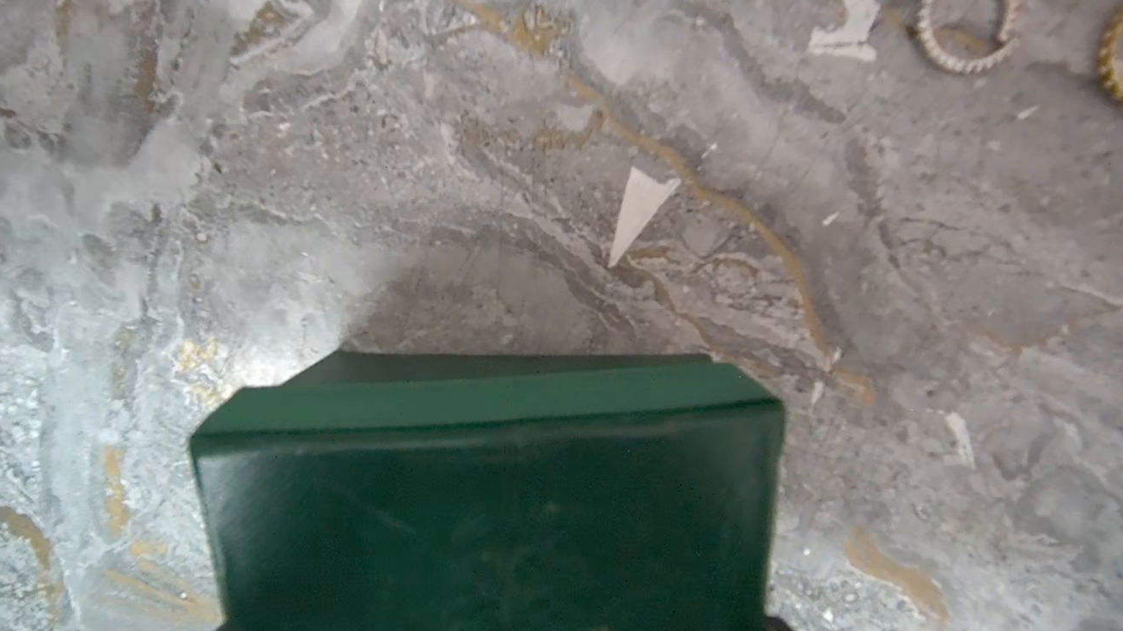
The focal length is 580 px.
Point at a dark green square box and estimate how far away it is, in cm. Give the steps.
Position in the image: (482, 512)
Edges: (222, 599), (765, 599)
Size in pixels = 765 - 222 = 543 px
Actual size ≈ 7.9 cm
Depth = focal length × actual size / size in pixels = 580 × 7.9 / 543 = 8.4 cm
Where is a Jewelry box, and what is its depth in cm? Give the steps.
Position in the image: (491, 573)
Edges: (222, 599), (765, 599)
Size in pixels = 765 - 222 = 543 px
Actual size ≈ 7.9 cm
Depth = focal length × actual size / size in pixels = 580 × 7.9 / 543 = 8.4 cm
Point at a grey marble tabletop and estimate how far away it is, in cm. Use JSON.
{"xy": [340, 126], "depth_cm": 11.9}
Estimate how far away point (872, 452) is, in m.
0.126
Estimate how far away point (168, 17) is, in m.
0.117
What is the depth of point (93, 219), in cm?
12.7
